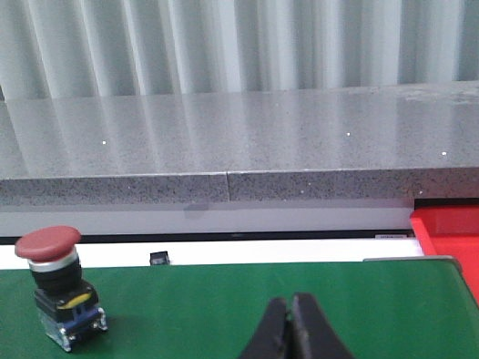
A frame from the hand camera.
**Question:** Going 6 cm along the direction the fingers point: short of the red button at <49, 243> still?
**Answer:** Yes

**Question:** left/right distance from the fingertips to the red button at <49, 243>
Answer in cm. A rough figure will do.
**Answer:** It comes to 15 cm to the left.

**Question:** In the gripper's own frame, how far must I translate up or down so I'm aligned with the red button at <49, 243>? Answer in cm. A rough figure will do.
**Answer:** Move the gripper 5 cm down.

